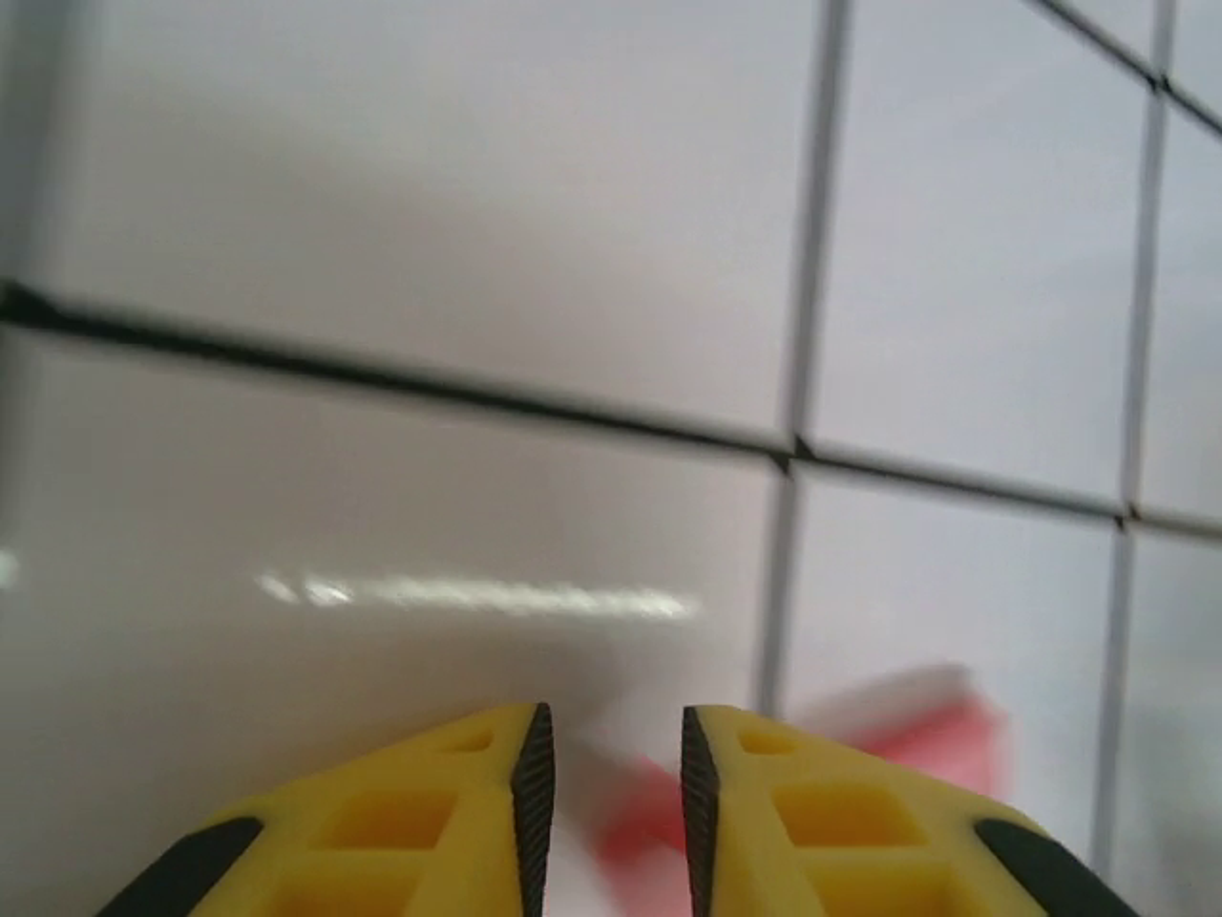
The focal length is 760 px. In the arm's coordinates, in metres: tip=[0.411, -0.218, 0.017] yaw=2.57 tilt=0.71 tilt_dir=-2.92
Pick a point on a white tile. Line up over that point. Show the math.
White tile: pixel (978, 304)
Going straight down, the gripper lands at: (585, 719)
Error right in the image ≈ 0.082 m
Error up in the image ≈ 0.065 m
Image right, in the arm's axes = (cos(yaw), sin(yaw)) = (cos(2.57), sin(2.57)) = (-0.841, 0.541)
Image up, in the arm's axes = (-sin(yaw), cos(yaw)) = (-0.541, -0.841)
Move = error right × image right + error up × image up = 0.082 × (-0.841, 0.541) + 0.065 × (-0.541, -0.841) = (-0.104, -0.010) m
Goal = tip + move = (0.411, -0.218) + (-0.104, -0.010) = (0.307, -0.228) m
Length of the move = √((-0.104)² + (-0.010)²) = 0.104 m
Lined up to begin with (within 0.02 m)? 0.104 ≥ 0.02, so no
